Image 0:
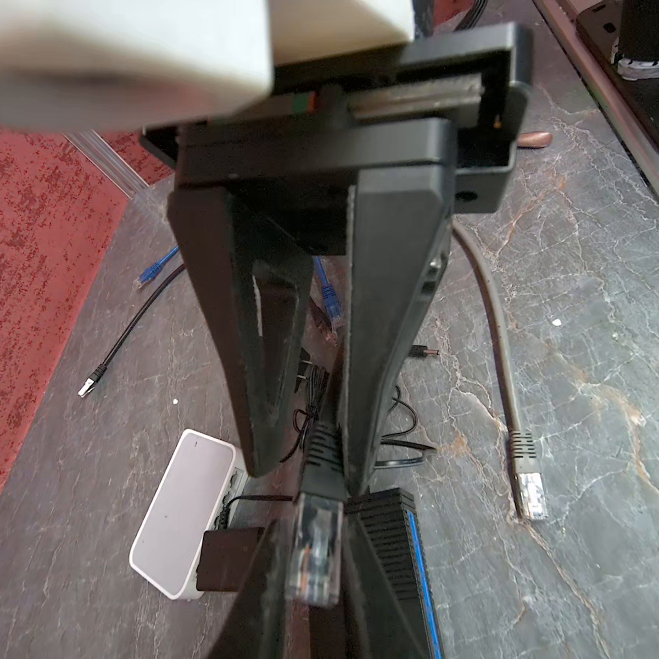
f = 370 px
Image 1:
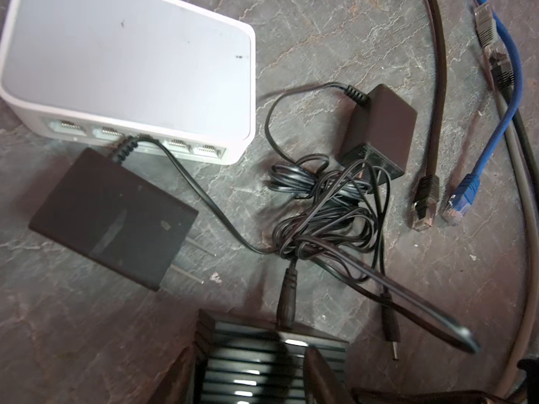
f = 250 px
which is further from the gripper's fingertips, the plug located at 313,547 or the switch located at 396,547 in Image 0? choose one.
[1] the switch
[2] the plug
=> 1
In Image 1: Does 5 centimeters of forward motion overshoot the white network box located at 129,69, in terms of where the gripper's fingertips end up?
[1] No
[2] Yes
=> 1
